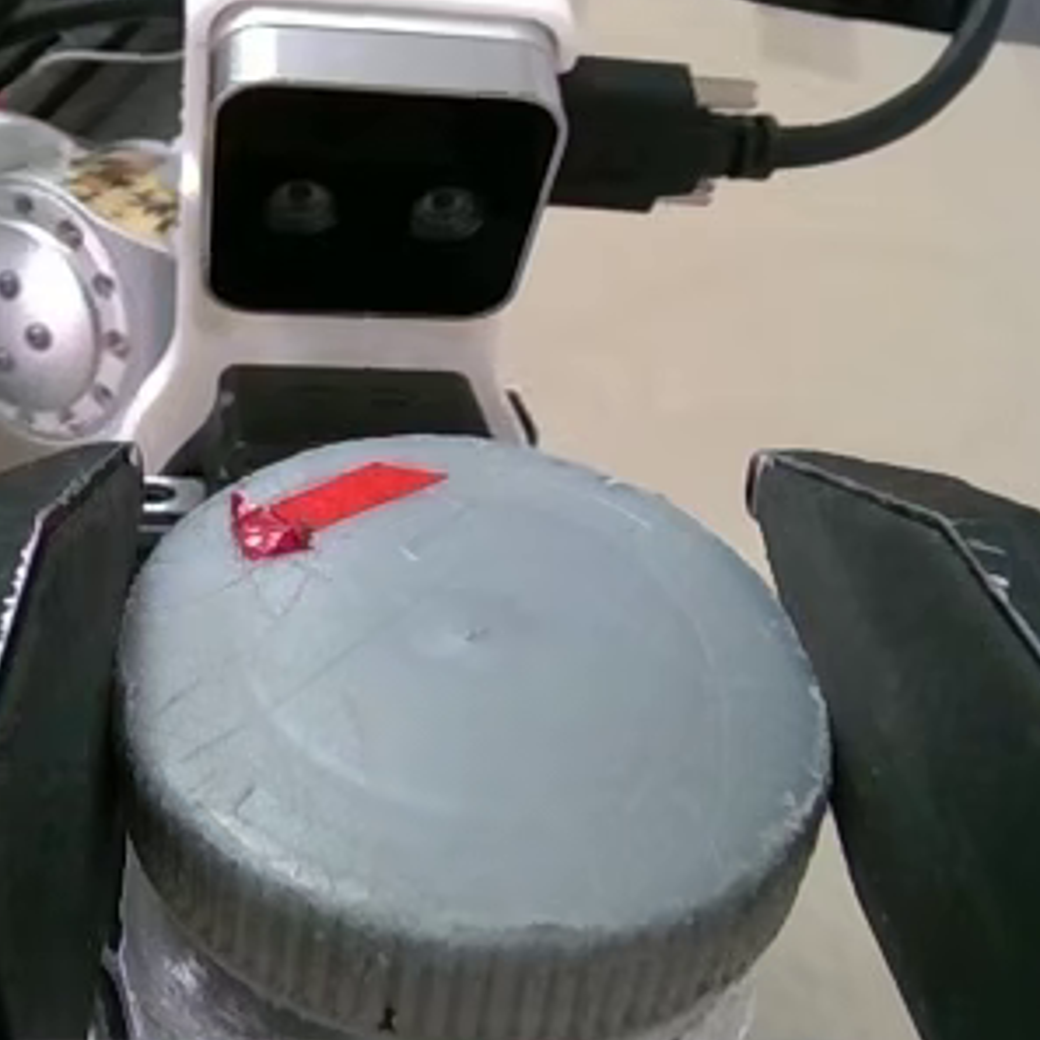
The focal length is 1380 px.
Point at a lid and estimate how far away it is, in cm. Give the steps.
Pixel: (477, 747)
Endpoints: (124, 744), (828, 744)
Apparent span = 828 − 124 = 704 px
Actual span ≈ 4.2 cm
Depth = focal length × actual span / apparent span = 1380 × 4.2 / 704 = 8.2 cm
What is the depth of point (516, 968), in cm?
7.1
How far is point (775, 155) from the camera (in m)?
0.182
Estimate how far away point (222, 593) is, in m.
0.091
